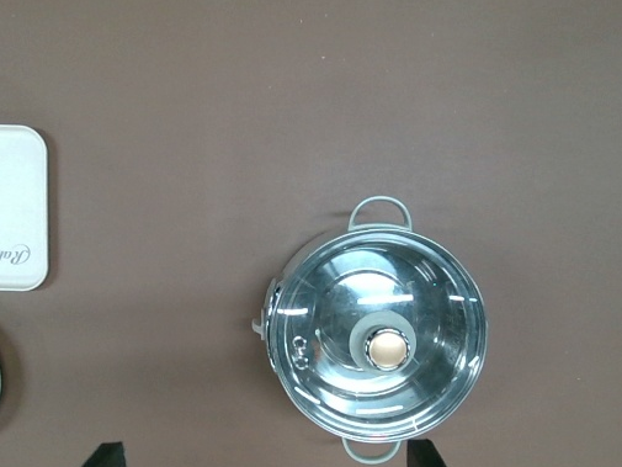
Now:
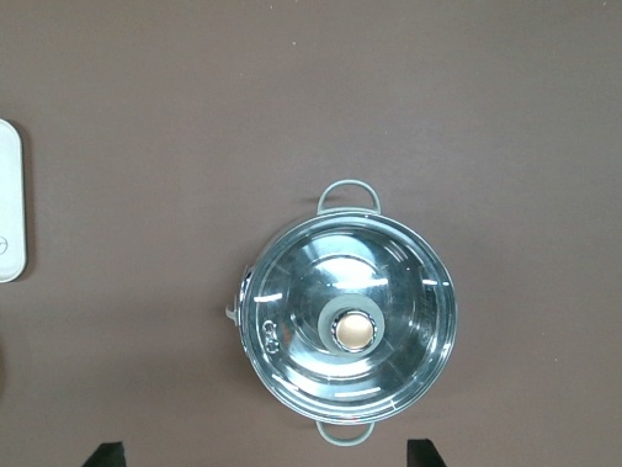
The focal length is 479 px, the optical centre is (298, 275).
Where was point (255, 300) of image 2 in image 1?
[281, 313]
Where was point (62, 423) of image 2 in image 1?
[80, 434]
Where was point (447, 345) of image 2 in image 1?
[476, 364]
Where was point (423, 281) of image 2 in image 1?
[450, 298]
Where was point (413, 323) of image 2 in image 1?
[438, 340]
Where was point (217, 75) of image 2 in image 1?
[245, 87]
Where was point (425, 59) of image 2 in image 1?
[454, 76]
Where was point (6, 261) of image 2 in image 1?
[28, 270]
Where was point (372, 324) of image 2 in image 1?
[405, 342]
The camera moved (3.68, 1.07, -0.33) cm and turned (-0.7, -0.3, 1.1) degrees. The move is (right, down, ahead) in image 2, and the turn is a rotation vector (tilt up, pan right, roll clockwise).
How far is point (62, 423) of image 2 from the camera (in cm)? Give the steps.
In image 1: (80, 434)
Lens distortion: small
With the camera's turn undone = (80, 434) rotated by (0.7, 0.3, -1.1) degrees = (87, 431)
Parallax in x = 87 - 62 = 25 px
Pixels from centre = 87 - 298 = -211 px
Depth = (focal length * move right - pixels from centre * move ahead) / parallax = (479 * 3.68 - (-211) * (-0.33)) / 25 = (1762.72 - 69.63) / 25 = 1693.09 / 25 = 67.7 cm
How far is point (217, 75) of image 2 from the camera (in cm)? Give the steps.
In image 1: (245, 87)
Lens distortion: small
With the camera's turn undone = (245, 87) rotated by (0.7, 0.3, -1.1) degrees = (244, 81)
Parallax in x = 244 - 217 = 27 px
Pixels from centre = 244 - 298 = -54 px
Depth = (focal length * move right - pixels from centre * move ahead) / parallax = (479 * 3.68 - (-54) * (-0.33)) / 27 = (1762.72 - 17.82) / 27 = 1744.9 / 27 = 64.6 cm
